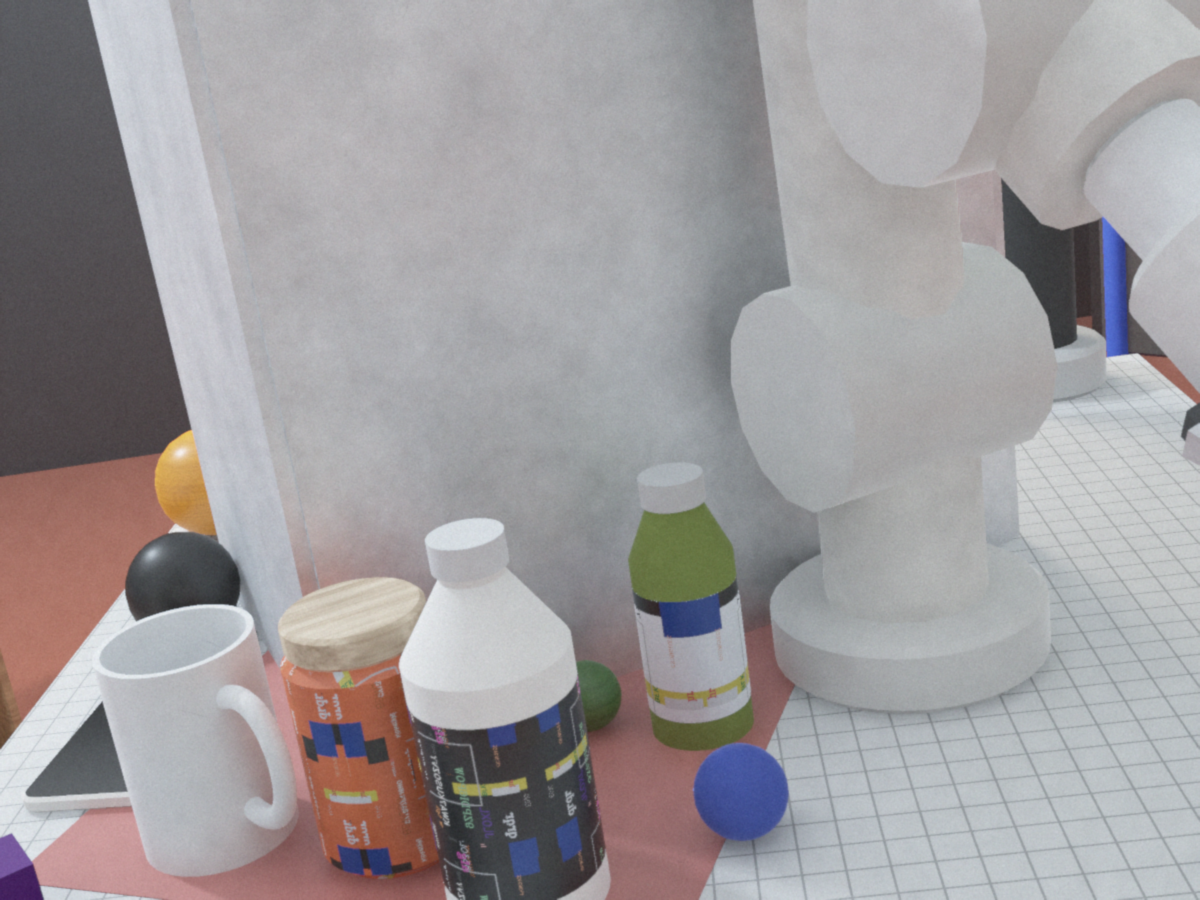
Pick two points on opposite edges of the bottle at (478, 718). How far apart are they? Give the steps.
Real size: about 6.5 cm
Opposite edges: (412, 729), (581, 701)
Size in the image = sqrt((581 - 412)^2 + (729 - 701)^2) = 171 px
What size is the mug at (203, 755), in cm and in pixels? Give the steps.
Real size: about 12.0 cm
Opposite edges: (164, 612), (234, 867)
Size in the image = sqrt((234 - 164)^2 + (867 - 612)^2) = 264 px
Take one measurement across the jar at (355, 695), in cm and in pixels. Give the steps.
Real size: about 12.4 cm
Opposite edges: (350, 581), (365, 876)
Size in the image = sqrt((365 - 350)^2 + (876 - 581)^2) = 295 px
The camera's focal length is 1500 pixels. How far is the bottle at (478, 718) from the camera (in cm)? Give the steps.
Distance = focal length * real size / size in the image = 1500 * 6.5 / 171 = 57.0 cm
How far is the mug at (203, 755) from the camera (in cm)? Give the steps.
Distance = focal length * real size / size in the image = 1500 * 12.0 / 264 = 68.2 cm
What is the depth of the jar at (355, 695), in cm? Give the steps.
Distance = focal length * real size / size in the image = 1500 * 12.4 / 295 = 63.1 cm
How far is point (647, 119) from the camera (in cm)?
71.2
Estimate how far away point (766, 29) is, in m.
0.661
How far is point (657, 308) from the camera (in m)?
0.739
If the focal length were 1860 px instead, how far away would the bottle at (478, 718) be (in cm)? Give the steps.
Distance = focal length * real size / size in the image = 1860 * 6.5 / 171 = 70.7 cm
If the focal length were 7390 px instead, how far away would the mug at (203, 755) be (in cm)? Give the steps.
Distance = focal length * real size / size in the image = 7390 * 12.0 / 264 = 335.9 cm
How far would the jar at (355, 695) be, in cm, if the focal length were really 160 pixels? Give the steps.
Distance = focal length * real size / size in the image = 160 * 12.4 / 295 = 6.7 cm
